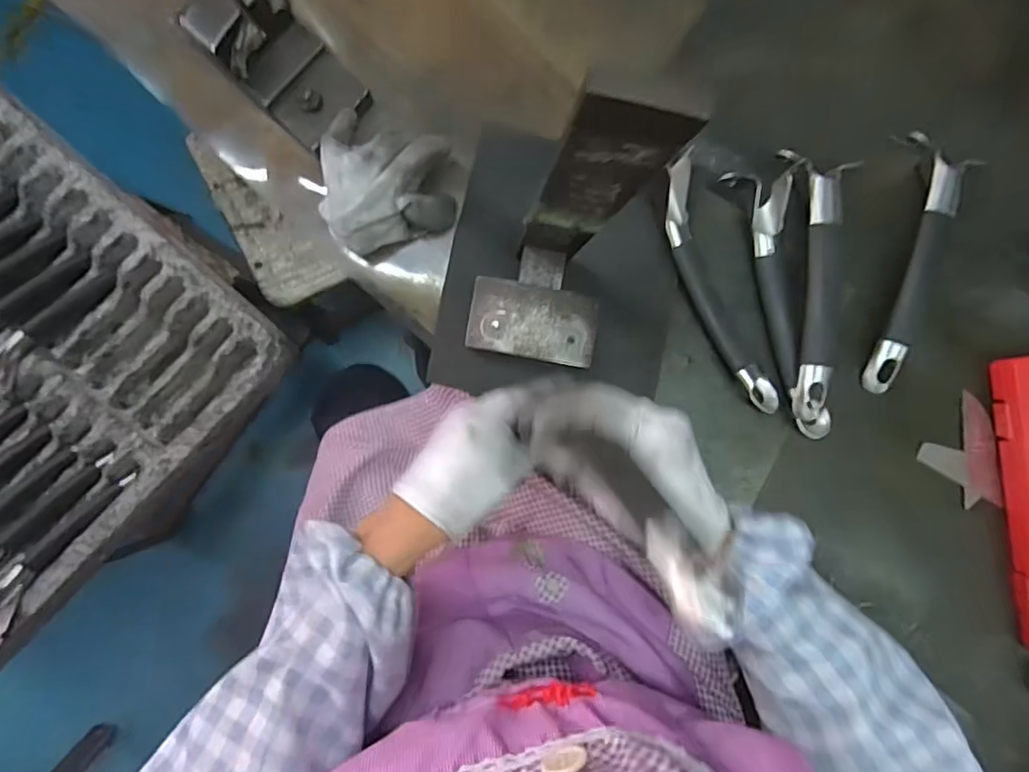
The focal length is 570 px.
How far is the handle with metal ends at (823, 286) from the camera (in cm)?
45.8
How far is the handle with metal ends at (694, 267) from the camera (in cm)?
44.8
